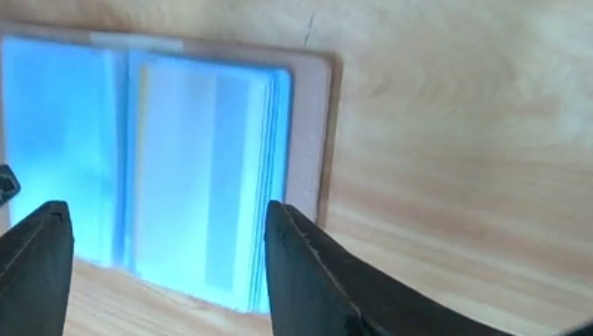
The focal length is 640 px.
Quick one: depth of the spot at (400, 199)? I'd say 23.0 cm.
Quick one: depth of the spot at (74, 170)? I'd say 26.6 cm.
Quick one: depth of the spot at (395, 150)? I'd say 22.6 cm.
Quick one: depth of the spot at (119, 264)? I'd say 27.3 cm.
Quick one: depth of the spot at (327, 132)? I'd say 23.2 cm.
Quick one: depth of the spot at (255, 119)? I'd say 22.9 cm.
